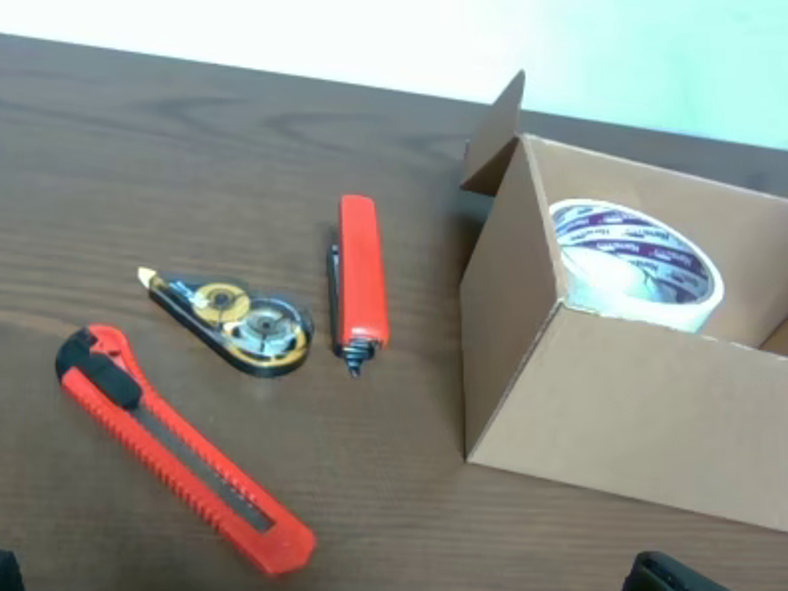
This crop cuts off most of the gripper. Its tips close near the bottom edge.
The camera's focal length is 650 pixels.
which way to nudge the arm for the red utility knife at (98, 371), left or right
Left
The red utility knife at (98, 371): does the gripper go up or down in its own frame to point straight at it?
Down
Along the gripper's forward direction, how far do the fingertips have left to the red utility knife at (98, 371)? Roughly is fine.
18cm
